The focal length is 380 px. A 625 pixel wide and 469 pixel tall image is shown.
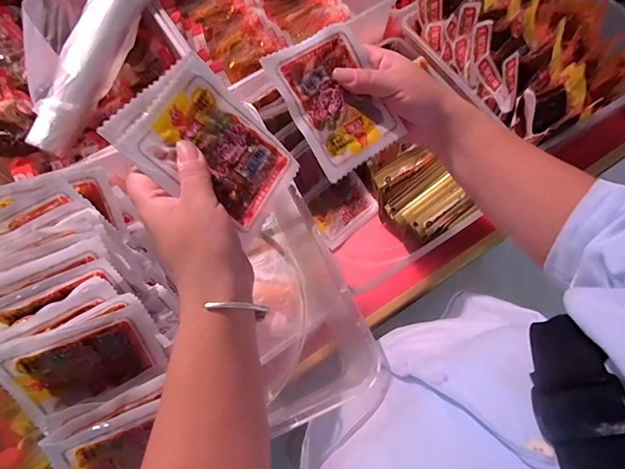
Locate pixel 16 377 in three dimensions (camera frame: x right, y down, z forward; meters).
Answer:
(-0.232, 0.112, 0.300)

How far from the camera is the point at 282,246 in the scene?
47.0cm

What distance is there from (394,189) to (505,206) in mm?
236

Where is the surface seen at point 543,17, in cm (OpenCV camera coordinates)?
(36.2, -34.0, 60.1)

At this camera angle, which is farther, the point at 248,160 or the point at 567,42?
the point at 567,42

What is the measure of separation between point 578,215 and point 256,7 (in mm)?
516

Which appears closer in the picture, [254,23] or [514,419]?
[514,419]

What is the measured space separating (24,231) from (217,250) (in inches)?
9.26

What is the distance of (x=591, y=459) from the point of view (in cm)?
16.1

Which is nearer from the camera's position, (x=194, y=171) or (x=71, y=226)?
(x=194, y=171)

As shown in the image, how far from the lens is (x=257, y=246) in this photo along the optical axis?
483mm

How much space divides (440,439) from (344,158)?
0.214 metres

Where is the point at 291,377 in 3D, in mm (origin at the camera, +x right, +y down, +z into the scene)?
(-22, 151, 407)

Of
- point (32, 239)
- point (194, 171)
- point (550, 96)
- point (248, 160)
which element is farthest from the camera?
point (550, 96)

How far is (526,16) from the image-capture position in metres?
0.490

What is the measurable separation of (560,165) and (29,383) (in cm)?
47.5

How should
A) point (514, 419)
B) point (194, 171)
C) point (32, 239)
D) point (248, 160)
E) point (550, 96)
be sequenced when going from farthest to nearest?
point (550, 96) > point (32, 239) > point (248, 160) > point (194, 171) > point (514, 419)

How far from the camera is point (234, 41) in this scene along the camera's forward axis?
556mm

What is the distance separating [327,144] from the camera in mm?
320

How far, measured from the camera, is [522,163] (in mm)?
331

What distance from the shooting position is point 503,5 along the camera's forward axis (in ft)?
1.730

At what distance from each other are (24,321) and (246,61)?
413mm

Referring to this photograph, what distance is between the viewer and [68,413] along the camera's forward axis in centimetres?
30.2
